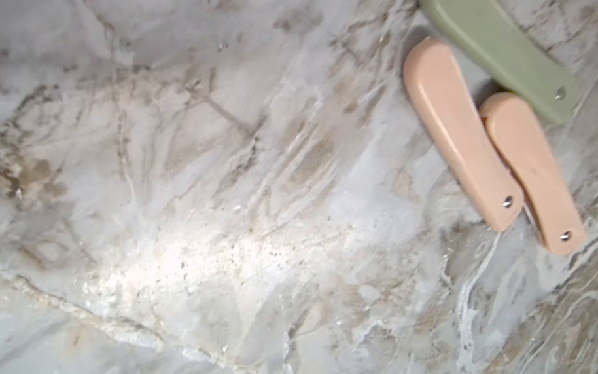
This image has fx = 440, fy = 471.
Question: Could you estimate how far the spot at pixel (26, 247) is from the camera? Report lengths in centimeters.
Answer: Close to 15.5 cm.

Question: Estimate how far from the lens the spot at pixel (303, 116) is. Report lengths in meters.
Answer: About 0.184 m from the camera.

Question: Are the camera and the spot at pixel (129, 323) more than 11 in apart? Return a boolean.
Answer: False

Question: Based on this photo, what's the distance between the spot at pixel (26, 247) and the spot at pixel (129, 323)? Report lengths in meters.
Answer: About 0.052 m apart.

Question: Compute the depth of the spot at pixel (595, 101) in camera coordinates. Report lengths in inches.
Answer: It's roughly 9.6 in from the lens.

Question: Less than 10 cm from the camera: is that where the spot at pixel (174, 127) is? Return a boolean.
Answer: False

